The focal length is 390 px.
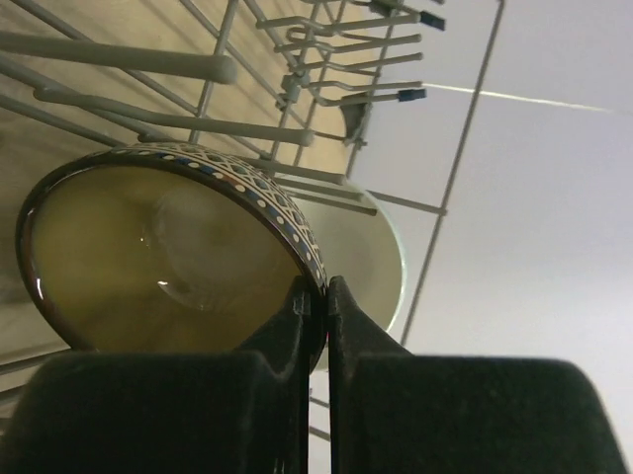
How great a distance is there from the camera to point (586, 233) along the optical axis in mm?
568

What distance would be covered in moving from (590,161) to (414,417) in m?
0.682

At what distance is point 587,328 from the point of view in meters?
0.560

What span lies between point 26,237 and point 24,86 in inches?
2.16

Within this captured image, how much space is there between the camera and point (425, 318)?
622mm

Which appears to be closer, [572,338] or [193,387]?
[193,387]

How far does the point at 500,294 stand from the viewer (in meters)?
0.594

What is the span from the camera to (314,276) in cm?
12.5

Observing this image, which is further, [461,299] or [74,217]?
[461,299]

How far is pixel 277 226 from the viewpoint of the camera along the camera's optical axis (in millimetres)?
117

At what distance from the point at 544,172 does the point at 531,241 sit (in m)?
0.108

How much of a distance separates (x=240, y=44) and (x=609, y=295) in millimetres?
596

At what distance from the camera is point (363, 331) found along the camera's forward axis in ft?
0.296

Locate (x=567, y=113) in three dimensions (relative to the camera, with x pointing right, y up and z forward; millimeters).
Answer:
(373, 198, 587)

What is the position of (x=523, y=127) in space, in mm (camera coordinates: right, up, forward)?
(313, 179, 600)

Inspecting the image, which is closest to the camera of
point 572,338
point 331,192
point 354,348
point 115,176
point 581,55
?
point 354,348

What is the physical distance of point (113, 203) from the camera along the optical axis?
15.0 centimetres
